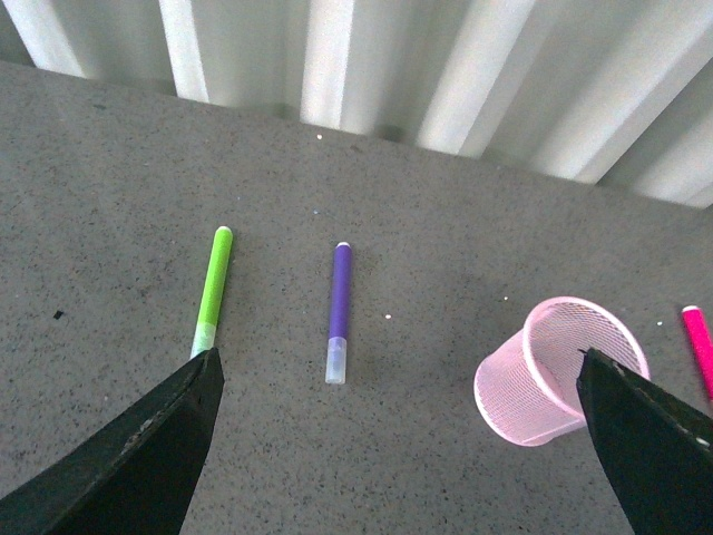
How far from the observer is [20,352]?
0.32m

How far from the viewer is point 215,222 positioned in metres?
0.42

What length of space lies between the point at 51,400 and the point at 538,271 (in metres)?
0.44

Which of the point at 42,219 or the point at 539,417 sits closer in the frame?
the point at 539,417

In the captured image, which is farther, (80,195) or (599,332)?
(80,195)

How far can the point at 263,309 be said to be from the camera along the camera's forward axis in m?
0.38

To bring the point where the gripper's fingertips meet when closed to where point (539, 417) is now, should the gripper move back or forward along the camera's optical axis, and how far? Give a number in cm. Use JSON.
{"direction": "forward", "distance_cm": 19.6}

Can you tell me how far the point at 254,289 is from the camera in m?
0.39

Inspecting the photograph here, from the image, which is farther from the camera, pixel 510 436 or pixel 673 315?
pixel 673 315

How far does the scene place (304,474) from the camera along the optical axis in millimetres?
312

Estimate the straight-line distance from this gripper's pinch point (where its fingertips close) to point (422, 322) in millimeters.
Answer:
303

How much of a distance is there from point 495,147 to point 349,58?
226mm

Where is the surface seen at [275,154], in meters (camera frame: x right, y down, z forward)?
(-0.088, -0.129, 0.483)

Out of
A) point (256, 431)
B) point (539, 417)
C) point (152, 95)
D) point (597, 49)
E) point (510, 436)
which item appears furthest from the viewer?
point (152, 95)

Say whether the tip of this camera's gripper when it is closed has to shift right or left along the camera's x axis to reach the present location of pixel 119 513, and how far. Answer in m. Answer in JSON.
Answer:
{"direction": "left", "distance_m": 0.043}

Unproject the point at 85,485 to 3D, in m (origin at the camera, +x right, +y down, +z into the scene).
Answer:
(-0.037, 0.029, 0.060)

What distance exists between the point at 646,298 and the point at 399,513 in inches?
13.84

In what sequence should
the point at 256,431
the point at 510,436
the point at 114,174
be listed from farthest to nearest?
the point at 114,174, the point at 510,436, the point at 256,431

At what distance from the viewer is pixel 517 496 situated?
0.33 meters

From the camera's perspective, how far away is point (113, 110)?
474mm

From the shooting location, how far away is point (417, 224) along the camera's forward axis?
1.525 ft

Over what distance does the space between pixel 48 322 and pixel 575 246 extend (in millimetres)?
507

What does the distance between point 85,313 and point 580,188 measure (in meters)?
0.55

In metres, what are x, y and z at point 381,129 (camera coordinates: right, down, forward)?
(0.030, -0.176, 0.543)

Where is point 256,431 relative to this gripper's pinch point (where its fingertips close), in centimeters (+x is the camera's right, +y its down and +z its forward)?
(-8.1, 9.3, 22.0)

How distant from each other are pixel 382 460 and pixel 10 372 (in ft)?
0.90

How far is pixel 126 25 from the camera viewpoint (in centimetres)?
48.0
